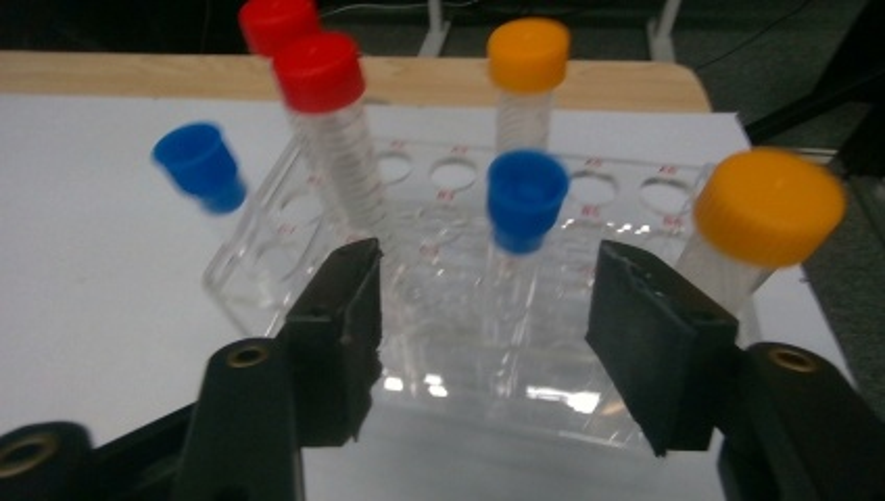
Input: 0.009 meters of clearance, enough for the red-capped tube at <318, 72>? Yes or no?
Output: no
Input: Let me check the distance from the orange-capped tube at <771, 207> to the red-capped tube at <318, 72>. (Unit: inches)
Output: 3.7 inches
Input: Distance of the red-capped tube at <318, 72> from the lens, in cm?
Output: 10.3 centimeters
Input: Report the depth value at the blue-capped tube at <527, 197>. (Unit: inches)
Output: 3.5 inches
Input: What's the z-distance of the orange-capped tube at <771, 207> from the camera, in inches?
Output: 3.0 inches
